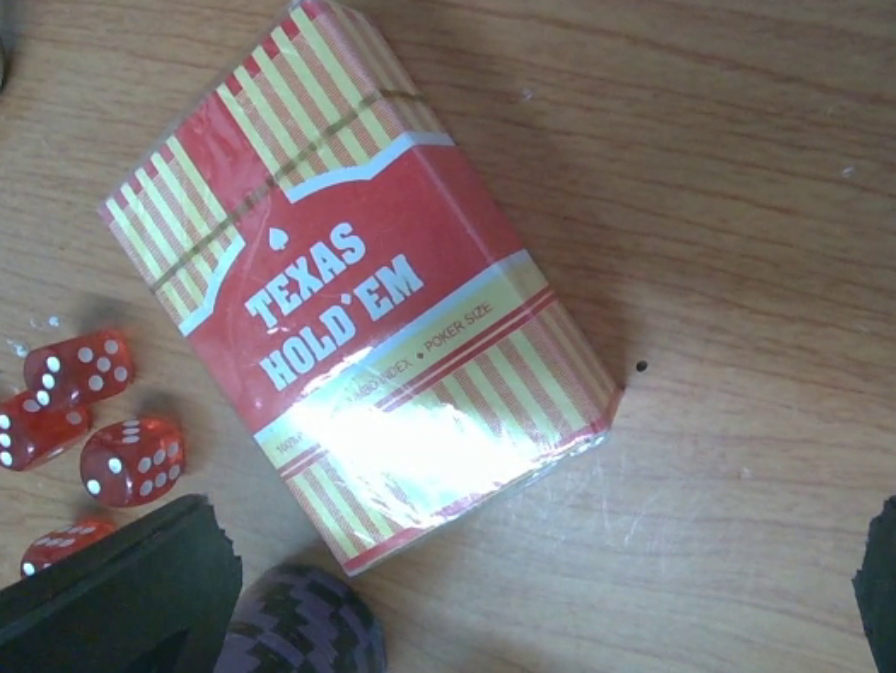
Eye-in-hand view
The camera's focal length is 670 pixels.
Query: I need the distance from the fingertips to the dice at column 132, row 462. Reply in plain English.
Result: From the end effector fingertips to the dice at column 132, row 462 it is 110 millimeters.
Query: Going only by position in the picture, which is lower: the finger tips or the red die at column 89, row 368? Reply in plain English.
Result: The finger tips are lower in the picture.
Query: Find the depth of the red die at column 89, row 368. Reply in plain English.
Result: From where the picture was taken, the red die at column 89, row 368 is about 153 millimeters away.
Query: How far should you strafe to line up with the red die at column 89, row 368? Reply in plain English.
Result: The TCP must translate sideways to align with the red die at column 89, row 368, by 106 millimeters to the left.
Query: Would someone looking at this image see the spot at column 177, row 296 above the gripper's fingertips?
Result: Yes.
